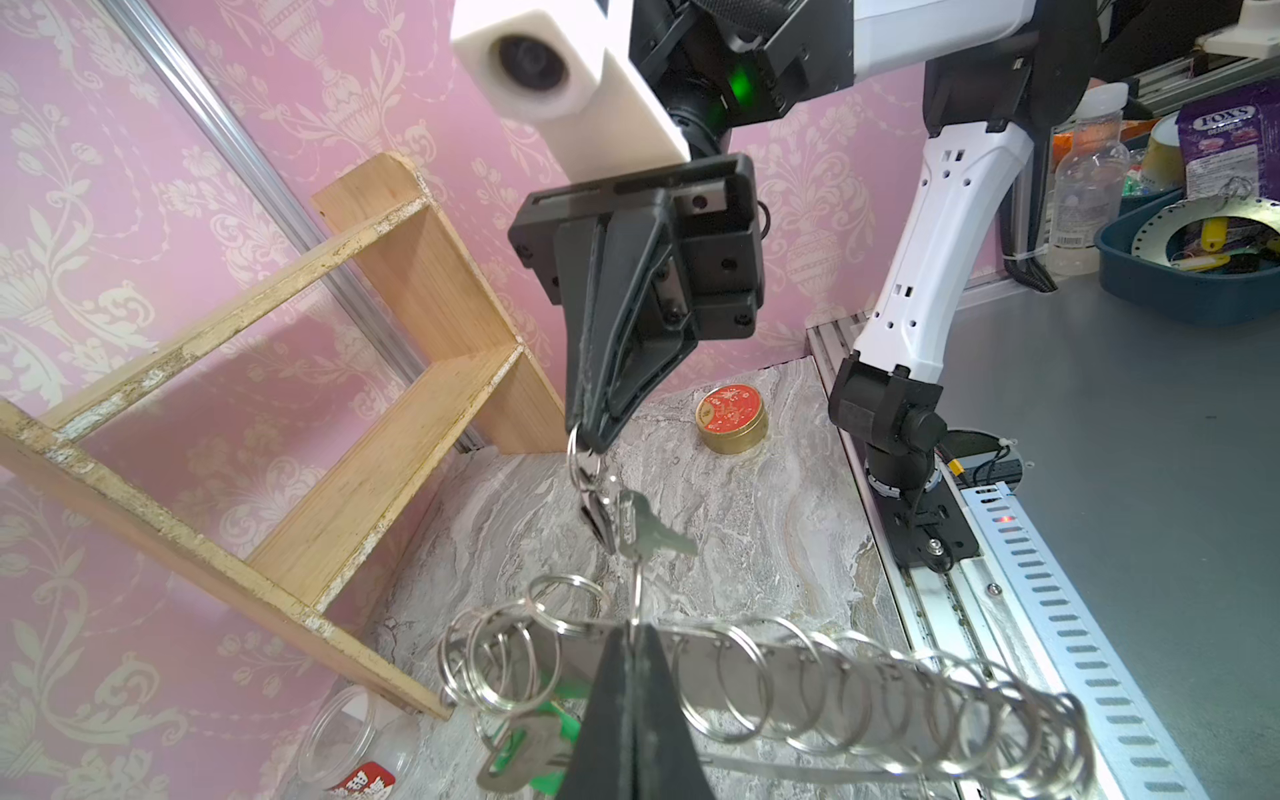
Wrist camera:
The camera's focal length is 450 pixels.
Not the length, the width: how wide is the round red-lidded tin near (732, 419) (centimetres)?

~10 cm

